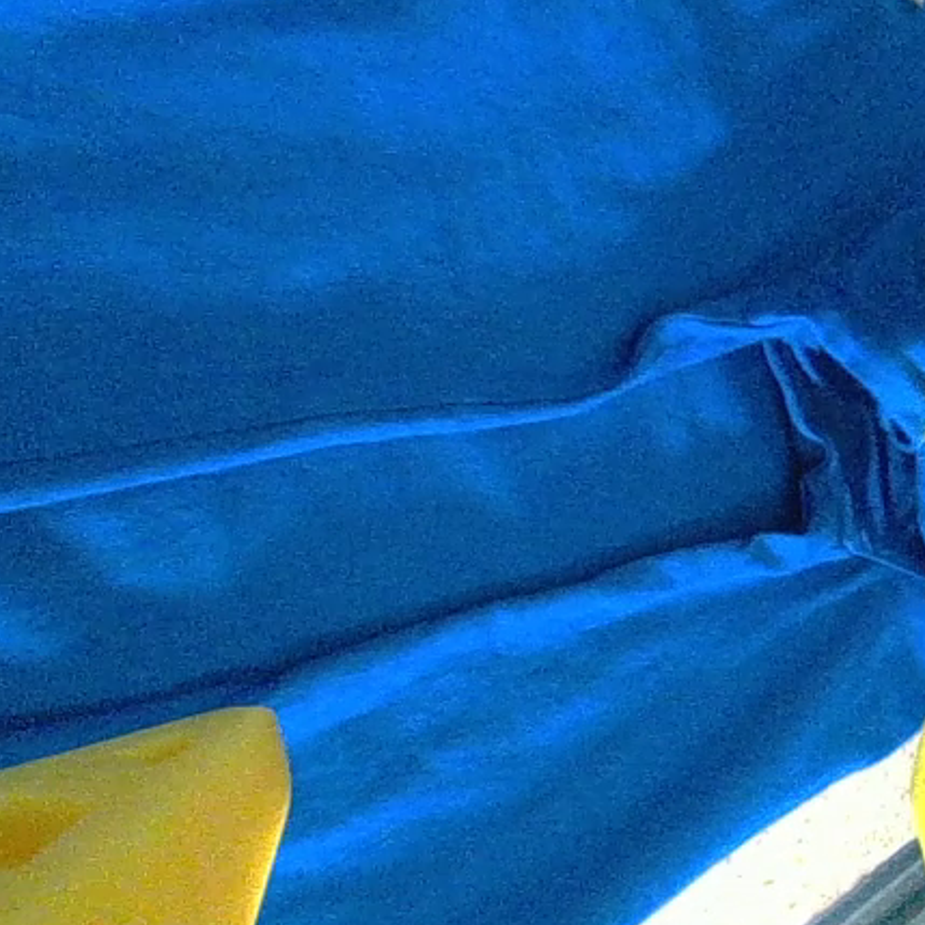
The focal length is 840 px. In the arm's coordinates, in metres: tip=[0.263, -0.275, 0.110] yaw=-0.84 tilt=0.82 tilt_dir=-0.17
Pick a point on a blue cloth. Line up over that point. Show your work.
Blue cloth: at (436, 335)
Spot straight below the gripper: (296, 618)
Error right in the picture ≈ 0.029 m
Error up in the picture ≈ 0.058 m
Picture right, in the arm's axes = (cos(yaw), sin(yaw)) = (cos(-0.84), sin(-0.84)) = (0.667, -0.745)
Picture up, in the arm's axes = (-sin(yaw), cos(yaw)) = (0.745, 0.667)
Move = error right * picture right + error up * picture up = 0.029 * (0.667, -0.745) + 0.058 * (0.745, 0.667) = (0.063, 0.017) m
New position = tip + move = (0.263, -0.275) + (0.063, 0.017) = (0.326, -0.258) m
Length of the move = sqrt(0.063^2 + 0.017^2) = 0.065 m
Lined up before the move (within 0.02 m)? 0.065 >= 0.02, so no
